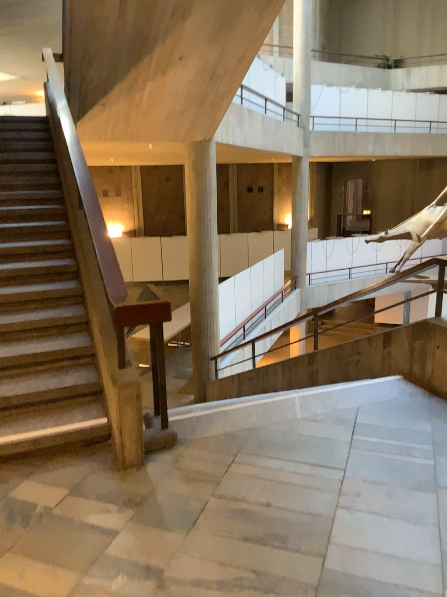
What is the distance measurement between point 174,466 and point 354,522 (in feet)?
3.30

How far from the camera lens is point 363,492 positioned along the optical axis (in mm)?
2467

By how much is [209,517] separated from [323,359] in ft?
9.17

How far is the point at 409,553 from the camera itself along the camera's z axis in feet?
6.79

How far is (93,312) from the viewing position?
3.28 m

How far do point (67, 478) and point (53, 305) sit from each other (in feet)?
5.06

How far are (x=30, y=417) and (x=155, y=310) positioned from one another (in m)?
1.18

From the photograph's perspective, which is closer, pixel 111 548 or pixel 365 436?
pixel 111 548

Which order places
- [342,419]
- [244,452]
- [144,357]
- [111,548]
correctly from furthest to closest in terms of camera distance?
[144,357]
[342,419]
[244,452]
[111,548]

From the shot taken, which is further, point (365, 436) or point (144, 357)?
point (144, 357)

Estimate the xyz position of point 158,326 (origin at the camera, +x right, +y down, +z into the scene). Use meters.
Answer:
(-0.36, 0.19, 2.75)

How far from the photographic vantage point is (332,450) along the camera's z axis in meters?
2.87

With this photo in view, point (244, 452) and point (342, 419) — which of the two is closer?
point (244, 452)

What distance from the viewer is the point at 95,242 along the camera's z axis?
3414 mm

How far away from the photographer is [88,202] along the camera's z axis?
3645 mm

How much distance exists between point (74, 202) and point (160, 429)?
5.83 feet

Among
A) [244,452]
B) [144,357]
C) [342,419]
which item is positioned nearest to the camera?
[244,452]

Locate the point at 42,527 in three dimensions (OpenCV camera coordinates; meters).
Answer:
(-0.84, 1.10, 2.32)

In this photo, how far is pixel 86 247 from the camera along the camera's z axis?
3.43 m

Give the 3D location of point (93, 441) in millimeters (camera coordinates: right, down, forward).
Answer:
(-793, 911, 3035)

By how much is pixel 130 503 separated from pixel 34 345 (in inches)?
63.7

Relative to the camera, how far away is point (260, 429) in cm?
315

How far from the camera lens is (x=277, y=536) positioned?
2.19 meters
